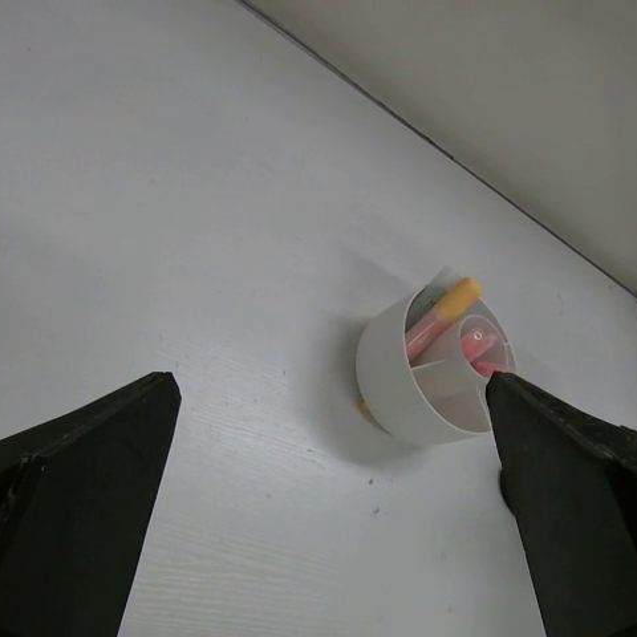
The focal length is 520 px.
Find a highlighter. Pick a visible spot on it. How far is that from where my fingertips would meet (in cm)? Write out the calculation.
Where the fingertips would meet: at (332, 382), depth ~ 14.9 cm
Highlighter: at (462, 295), depth ~ 45.9 cm
Forward = object depth - fingertip depth = 45.9 - 14.9 = 31.0 cm
Right of the fingertips ~ 10.3 cm
Down from the fingertips ~ -4.3 cm
Straight-line distance = sqrt(forward**2 + right**2 + down**2) = sqrt(31.0**2 + 10.3**2 + (-4.3)**2) = 32.9 cm
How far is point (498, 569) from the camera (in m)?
0.539
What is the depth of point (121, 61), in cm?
48.1
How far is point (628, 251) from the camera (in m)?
0.886
